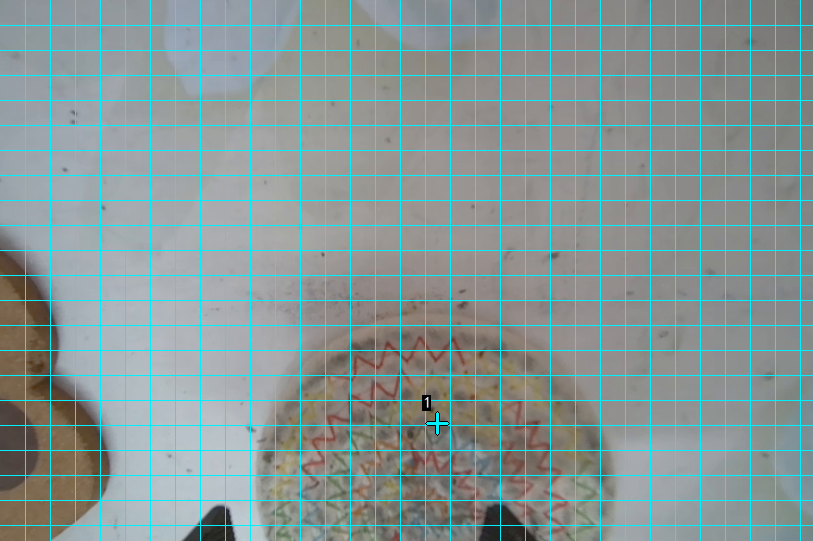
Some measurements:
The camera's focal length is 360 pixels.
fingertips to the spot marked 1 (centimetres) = 3.5
